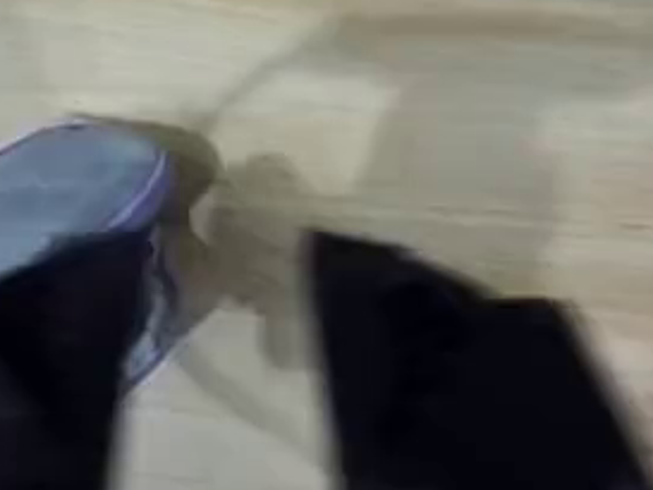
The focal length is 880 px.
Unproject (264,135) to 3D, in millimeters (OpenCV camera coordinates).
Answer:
(-27, -48, 379)

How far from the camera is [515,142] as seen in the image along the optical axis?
1.260ft

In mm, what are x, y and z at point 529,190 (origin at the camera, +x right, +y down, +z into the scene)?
(85, -24, 386)

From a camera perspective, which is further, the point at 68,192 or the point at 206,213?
the point at 206,213

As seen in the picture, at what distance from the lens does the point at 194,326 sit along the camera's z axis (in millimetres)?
386

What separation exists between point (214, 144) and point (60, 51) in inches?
3.13

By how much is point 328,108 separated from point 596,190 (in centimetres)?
11.8

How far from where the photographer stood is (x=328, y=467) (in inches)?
15.53

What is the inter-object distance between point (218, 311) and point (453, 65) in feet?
0.482

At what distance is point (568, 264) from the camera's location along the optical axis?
0.390 m

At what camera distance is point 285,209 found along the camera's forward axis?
0.382m

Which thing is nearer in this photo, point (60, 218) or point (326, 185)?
point (60, 218)

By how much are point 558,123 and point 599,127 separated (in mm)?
17

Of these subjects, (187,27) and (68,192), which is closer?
(68,192)

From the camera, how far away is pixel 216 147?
0.378 metres

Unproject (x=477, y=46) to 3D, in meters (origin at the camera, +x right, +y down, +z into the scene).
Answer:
(0.063, -0.085, 0.379)

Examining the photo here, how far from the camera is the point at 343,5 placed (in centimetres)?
37.5

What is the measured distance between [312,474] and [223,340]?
7.0 centimetres

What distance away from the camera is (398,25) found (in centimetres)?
37.7

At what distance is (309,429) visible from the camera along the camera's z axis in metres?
0.392

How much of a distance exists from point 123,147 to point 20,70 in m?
0.086
